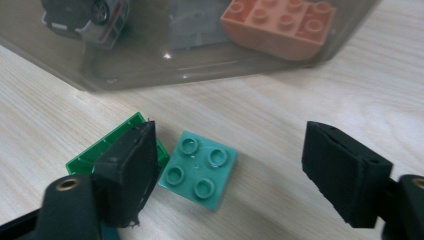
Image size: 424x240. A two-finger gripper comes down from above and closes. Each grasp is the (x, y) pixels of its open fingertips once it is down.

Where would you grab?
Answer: [[174, 216], [214, 126]]

